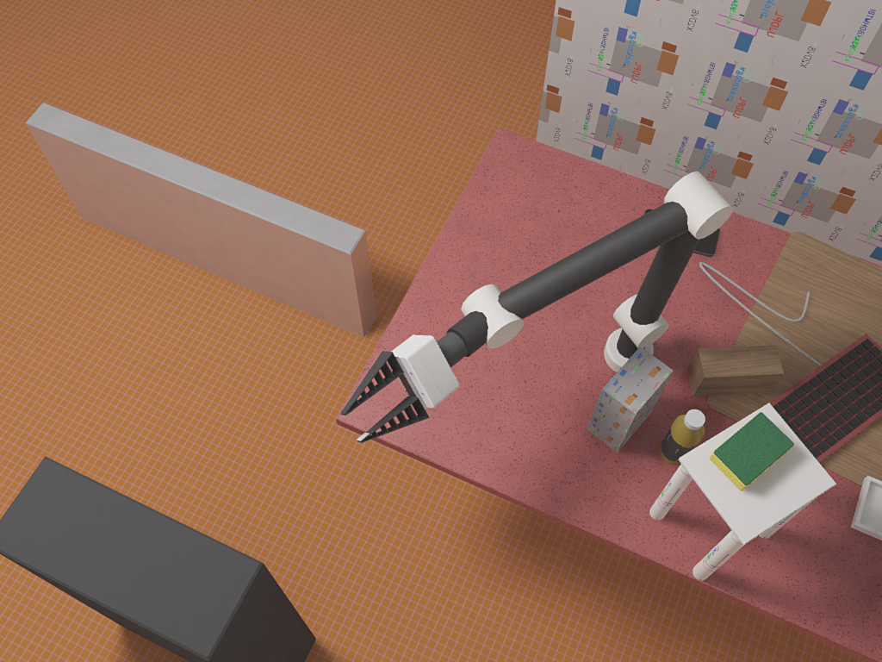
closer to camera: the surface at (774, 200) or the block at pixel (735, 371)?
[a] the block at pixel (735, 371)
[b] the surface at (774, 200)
[a] the block at pixel (735, 371)

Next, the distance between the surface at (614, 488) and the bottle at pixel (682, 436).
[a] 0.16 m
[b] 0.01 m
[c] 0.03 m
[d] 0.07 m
[a] 0.16 m

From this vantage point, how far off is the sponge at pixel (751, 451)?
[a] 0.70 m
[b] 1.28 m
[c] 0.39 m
[b] 1.28 m

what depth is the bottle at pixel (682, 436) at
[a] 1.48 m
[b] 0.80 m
[a] 1.48 m

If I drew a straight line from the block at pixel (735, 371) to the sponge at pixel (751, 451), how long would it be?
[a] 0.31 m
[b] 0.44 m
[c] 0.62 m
[a] 0.31 m

